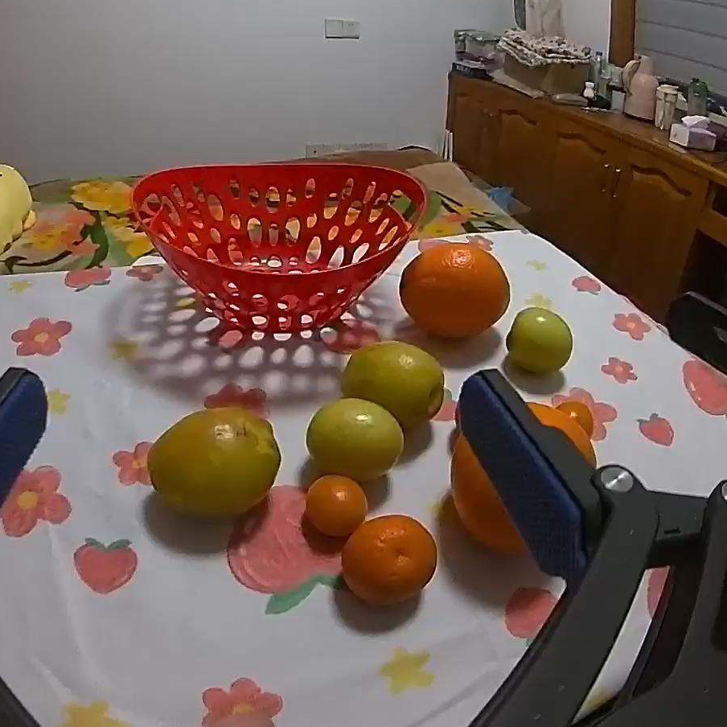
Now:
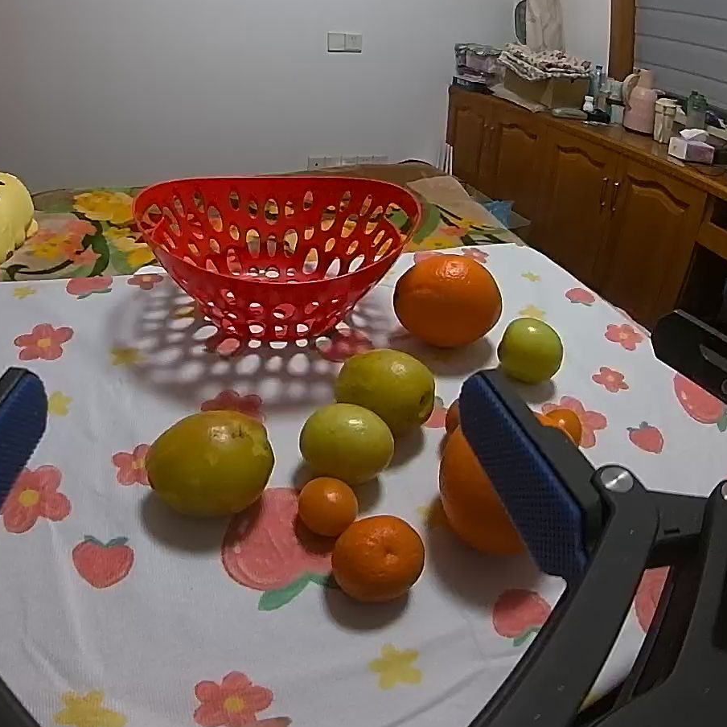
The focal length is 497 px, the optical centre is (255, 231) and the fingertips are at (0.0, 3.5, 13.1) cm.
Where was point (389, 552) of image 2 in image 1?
[400, 553]
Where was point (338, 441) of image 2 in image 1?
[345, 438]
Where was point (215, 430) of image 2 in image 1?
[219, 429]
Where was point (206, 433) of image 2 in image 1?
[209, 432]
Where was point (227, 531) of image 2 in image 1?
[232, 532]
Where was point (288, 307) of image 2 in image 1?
[291, 298]
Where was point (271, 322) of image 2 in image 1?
[274, 313]
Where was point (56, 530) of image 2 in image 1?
[56, 533]
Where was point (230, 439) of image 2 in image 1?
[234, 438]
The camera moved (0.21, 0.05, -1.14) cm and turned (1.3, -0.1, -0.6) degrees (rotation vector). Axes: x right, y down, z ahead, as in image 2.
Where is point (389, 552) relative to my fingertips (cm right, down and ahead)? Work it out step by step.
Match in image 1: (400, 553)
Lens distortion: too large to triangulate
Depth ~ 18.9 cm
Right of the camera ~ 6.2 cm
Down from the camera ~ 14.9 cm
Offset = (right, down, depth) - fingertips = (6.2, 14.9, 18.9) - (0.0, 3.5, 13.1) = (6.2, 11.4, 5.8) cm
Between the fingers? no
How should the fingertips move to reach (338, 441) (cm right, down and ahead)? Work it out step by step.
Match in image 1: (345, 438)
Lens distortion: noticeable, but triangulation still works here
Corrected for the turn = (345, 438) rotated by (-1.3, 0.1, 0.6) degrees = (345, 452)
Parallax in y = 452 - 441 = 11 px
Pixels from centre = 452 - 231 = 221 px
Depth = (focal length * move down - pixels from centre * move ahead) / parallax = (497 * 0.05 - 221 * (-1.14)) / 11 = (24.85 - (-251.94)) / 11 = 276.79 / 11 = 25.2 cm
Right of the camera ~ 4.5 cm
Down from the camera ~ 11.5 cm
Offset = (right, down, depth) - fingertips = (4.5, 11.5, 25.2) - (0.0, 3.5, 13.1) = (4.5, 8.0, 12.1) cm
Between the fingers? no
